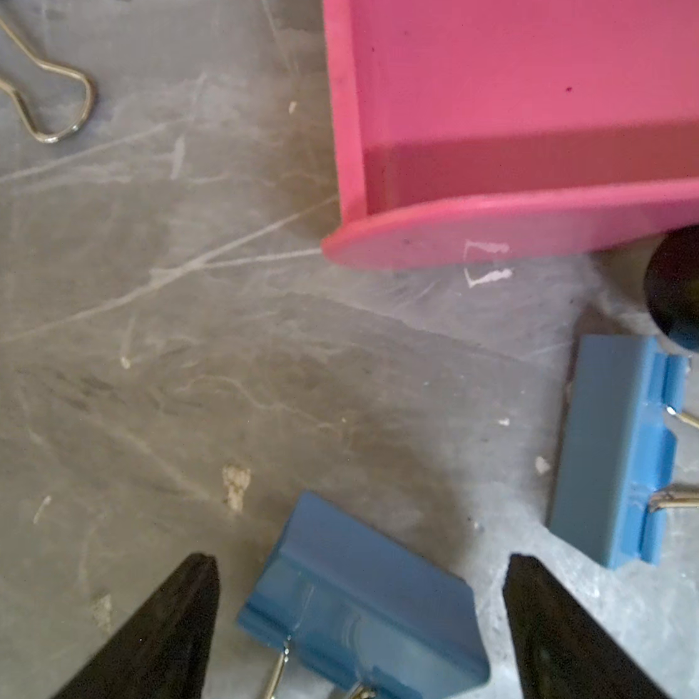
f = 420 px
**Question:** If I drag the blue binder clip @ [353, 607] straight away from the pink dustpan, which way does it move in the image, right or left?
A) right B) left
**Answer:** B) left

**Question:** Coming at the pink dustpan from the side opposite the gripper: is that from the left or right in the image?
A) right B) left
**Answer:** A) right

